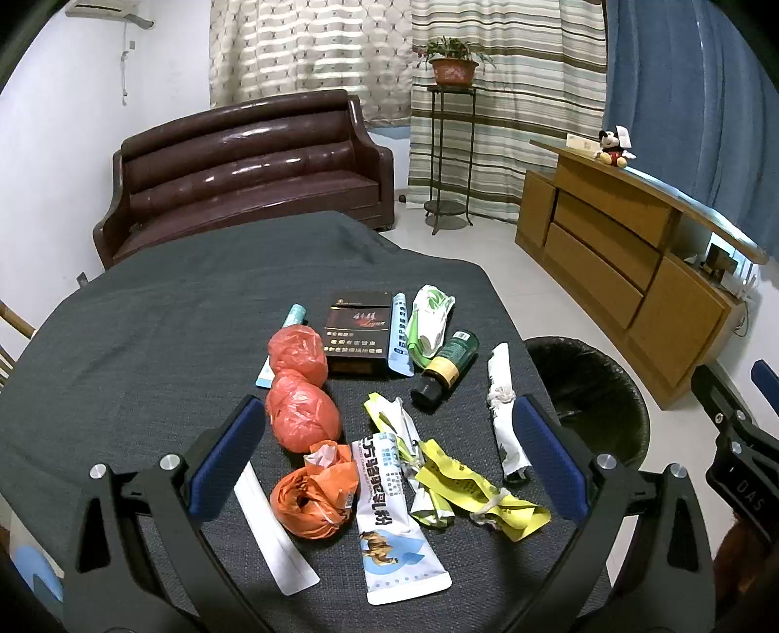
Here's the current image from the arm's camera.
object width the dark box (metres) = 0.050
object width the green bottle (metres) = 0.023
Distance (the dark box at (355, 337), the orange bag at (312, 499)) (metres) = 0.124
